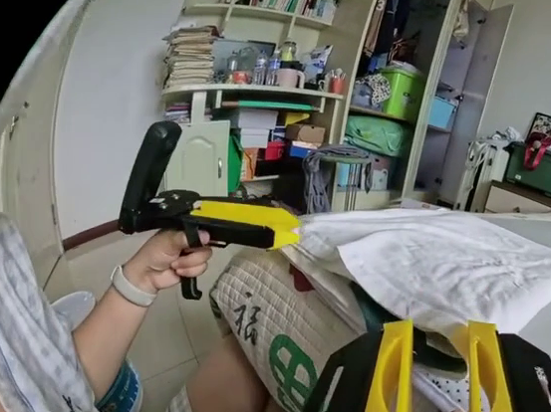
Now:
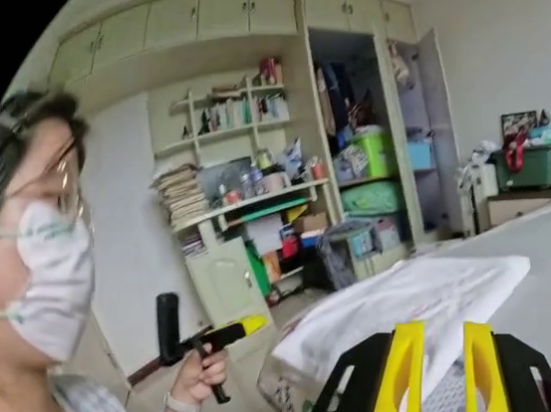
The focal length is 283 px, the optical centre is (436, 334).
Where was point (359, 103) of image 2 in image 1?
[405, 39]
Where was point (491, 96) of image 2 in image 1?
[535, 89]
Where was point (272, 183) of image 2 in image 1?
[286, 78]
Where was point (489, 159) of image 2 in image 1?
[508, 146]
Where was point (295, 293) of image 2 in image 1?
[260, 200]
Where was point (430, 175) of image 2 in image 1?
[441, 136]
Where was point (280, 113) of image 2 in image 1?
[324, 15]
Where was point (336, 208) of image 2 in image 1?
[338, 129]
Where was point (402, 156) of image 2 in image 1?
[425, 106]
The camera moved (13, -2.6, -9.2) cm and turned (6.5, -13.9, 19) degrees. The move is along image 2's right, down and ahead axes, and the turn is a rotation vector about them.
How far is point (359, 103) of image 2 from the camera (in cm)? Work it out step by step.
Match in image 1: (405, 39)
Lens distortion: too large to triangulate
Estimated depth: about 214.1 cm
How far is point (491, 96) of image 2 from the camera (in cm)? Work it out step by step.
Match in image 1: (535, 89)
Lens distortion: too large to triangulate
Estimated depth: about 205.0 cm
